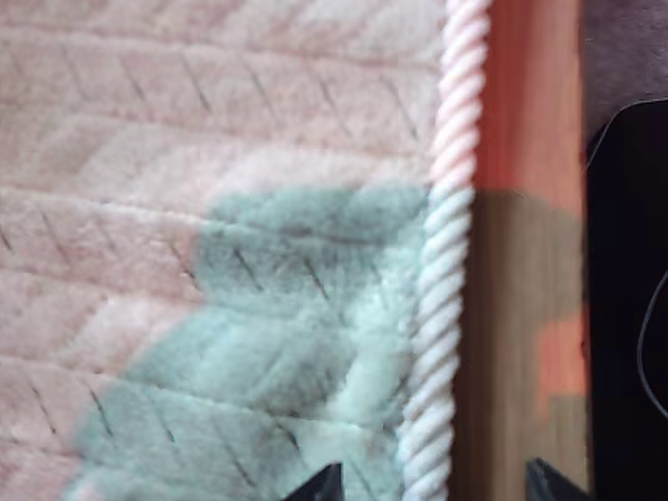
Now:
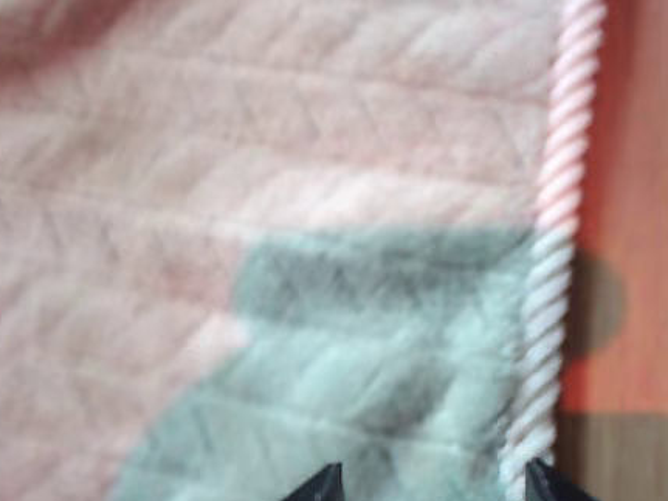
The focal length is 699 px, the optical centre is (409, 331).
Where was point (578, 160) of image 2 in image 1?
[471, 126]
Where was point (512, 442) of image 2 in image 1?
[409, 419]
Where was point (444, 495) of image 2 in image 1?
[345, 474]
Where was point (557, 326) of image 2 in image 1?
[453, 299]
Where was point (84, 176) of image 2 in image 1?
out of view
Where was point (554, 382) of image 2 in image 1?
[451, 356]
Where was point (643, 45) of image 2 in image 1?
[535, 9]
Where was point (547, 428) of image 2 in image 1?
[446, 403]
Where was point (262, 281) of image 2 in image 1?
[157, 262]
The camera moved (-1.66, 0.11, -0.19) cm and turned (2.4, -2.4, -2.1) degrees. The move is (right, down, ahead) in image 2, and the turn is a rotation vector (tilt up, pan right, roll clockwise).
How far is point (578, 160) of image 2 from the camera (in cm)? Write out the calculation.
Match in image 1: (471, 126)
Lens distortion: small
Corrected for the turn = (471, 126) rotated by (-2.4, 2.4, 2.1) degrees = (507, 159)
Parallax in x = 507 - 578 = -71 px
Pixels from centre = 507 - 409 = 98 px
Depth = (focal length · move right - pixels from centre · move ahead) / parallax = (699 · (-1.66) - 98 · (-0.19)) / (-71) = (-1160.34 - (-18.62)) / (-71) = -1141.72 / (-71) = 16.1 cm
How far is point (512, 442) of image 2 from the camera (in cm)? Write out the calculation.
Match in image 1: (409, 419)
Lens distortion: small
Corrected for the turn = (409, 419) rotated by (-2.4, 2.4, 2.1) degrees = (435, 449)
Parallax in x = 435 - 512 = -77 px
Pixels from centre = 435 - 409 = 26 px
Depth = (focal length · move right - pixels from centre · move ahead) / parallax = (699 · (-1.66) - 26 · (-0.19)) / (-77) = (-1160.34 - (-4.94)) / (-77) = -1155.4 / (-77) = 15.0 cm
